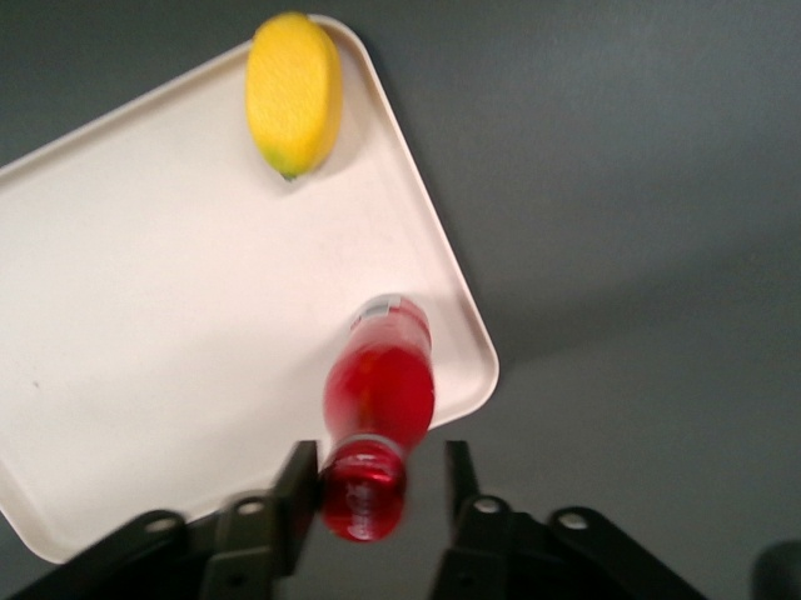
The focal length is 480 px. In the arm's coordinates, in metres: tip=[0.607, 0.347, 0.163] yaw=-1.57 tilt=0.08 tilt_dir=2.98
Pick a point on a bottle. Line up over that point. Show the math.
Bottle: at (379, 384)
Where the gripper would land: (375, 466)
Offset right in the image ≈ -0.001 m
Offset up in the image ≈ 0.013 m
Image right, in the arm's axes = (cos(yaw), sin(yaw)) = (cos(-1.57), sin(-1.57)) = (0.001, -1.000)
Image up, in the arm's axes = (-sin(yaw), cos(yaw)) = (1.000, 0.001)
Move = offset right × image right + offset up × image up = -0.001 × (0.001, -1.000) + 0.013 × (1.000, 0.001) = (0.013, 0.001) m
Target = tip + move = (0.607, 0.347) + (0.013, 0.001) = (0.620, 0.348) m
Length of the move = √(0.013² + 0.001²) = 0.013 m
Already lined up (within 0.02 m)? 0.013 < 0.02, so yes
